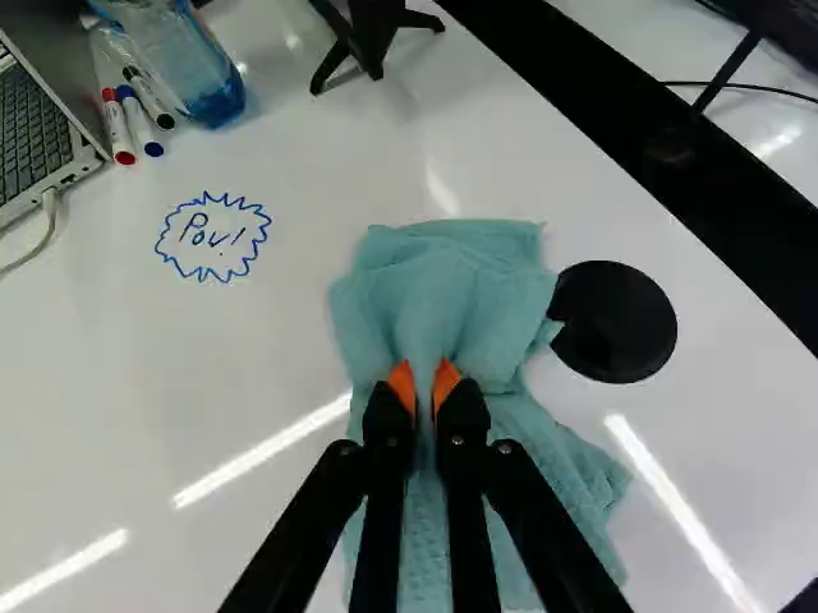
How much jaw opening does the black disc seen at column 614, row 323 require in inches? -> 3.0 in
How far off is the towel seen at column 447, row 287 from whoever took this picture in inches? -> 8.1 in
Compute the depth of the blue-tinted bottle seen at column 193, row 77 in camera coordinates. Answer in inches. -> 10.5 in
